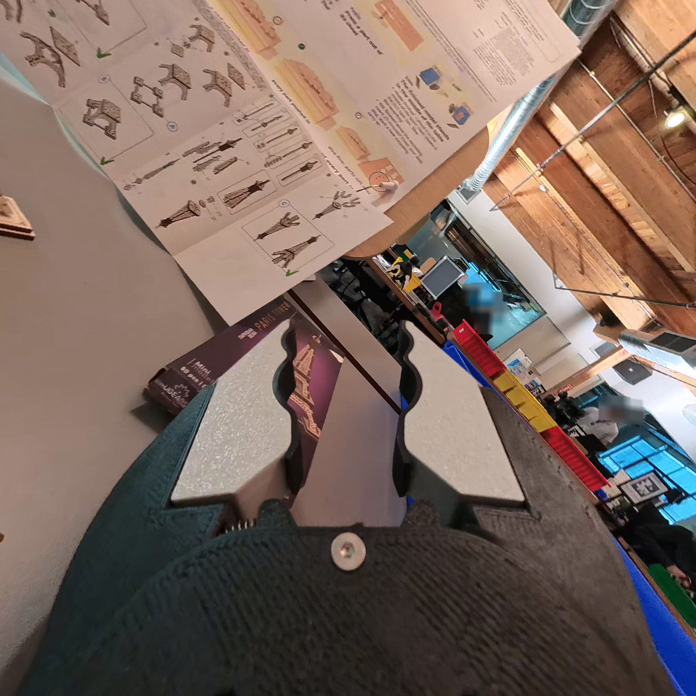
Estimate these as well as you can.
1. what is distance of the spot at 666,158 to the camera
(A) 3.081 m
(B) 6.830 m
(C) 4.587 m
(A)
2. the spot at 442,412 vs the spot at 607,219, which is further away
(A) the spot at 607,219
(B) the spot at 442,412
(A)
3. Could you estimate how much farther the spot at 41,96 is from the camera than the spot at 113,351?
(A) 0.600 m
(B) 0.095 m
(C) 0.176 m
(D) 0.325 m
(B)
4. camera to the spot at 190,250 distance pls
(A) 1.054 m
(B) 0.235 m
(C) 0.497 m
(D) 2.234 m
(B)
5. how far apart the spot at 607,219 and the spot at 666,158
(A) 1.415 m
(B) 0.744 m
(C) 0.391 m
(A)
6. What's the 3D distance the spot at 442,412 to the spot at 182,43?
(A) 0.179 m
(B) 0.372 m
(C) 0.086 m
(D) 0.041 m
(B)
